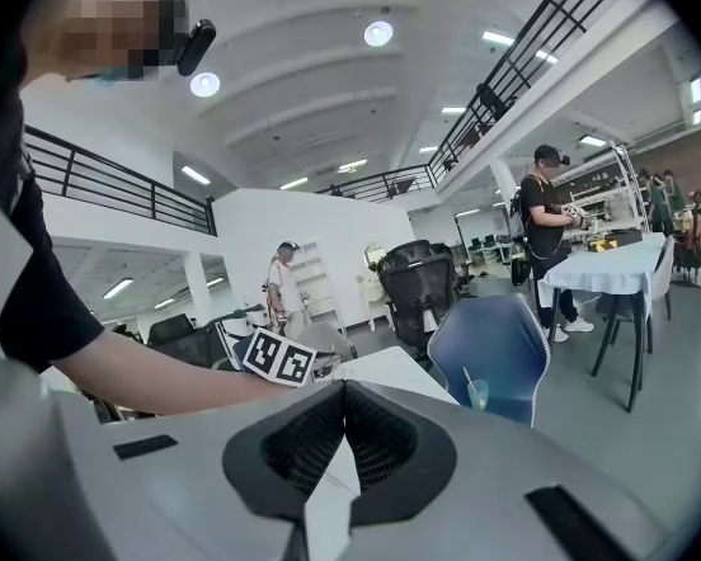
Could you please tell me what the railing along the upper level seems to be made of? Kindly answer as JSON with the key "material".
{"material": "metal"}
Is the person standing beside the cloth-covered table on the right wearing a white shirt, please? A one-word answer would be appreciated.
No
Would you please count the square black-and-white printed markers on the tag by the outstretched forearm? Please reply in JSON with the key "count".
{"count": 2}
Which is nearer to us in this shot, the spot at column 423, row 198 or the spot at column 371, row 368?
the spot at column 371, row 368
